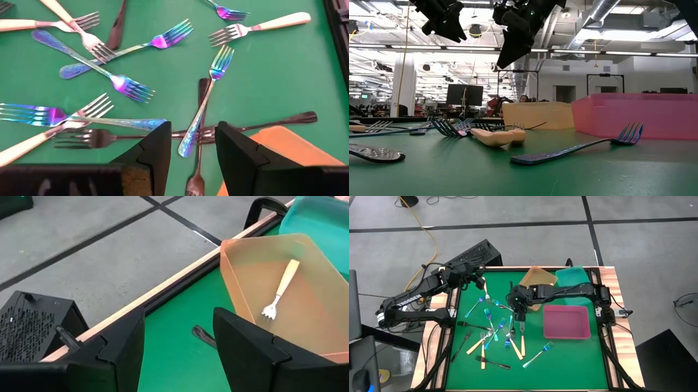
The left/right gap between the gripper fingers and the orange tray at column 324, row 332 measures eleven inches right.
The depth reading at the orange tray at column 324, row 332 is fifteen inches.
